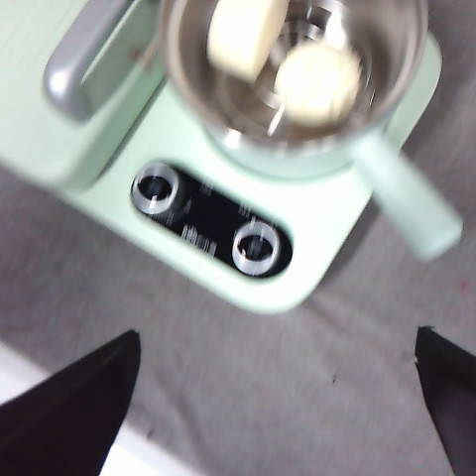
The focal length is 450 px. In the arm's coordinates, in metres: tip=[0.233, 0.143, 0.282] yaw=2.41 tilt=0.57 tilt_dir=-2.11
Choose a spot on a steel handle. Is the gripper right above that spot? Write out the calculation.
Steel handle: at (98, 19)
Going straight down, the gripper lands at: (311, 328)
Gap right in the image ≈ -0.131 m
Gap up in the image ≈ 0.192 m
Image right, in the arm's axes = (cos(yaw), sin(yaw)) = (cos(2.41), sin(2.41)) = (-0.744, 0.668)
Image up, in the arm's axes = (-sin(yaw), cos(yaw)) = (-0.668, -0.744)
Move = gap right · image right + gap up · image up = -0.131 · (-0.744, 0.668) + 0.192 · (-0.668, -0.744) = (-0.031, -0.230) m
New position = tip + move = (0.233, 0.143) + (-0.031, -0.230) = (0.202, -0.087) m
Distance to move = √((-0.031)² + (-0.230)²) = 0.232 m
Lined up (within 0.02 m)? 0.232 ≥ 0.02, so no
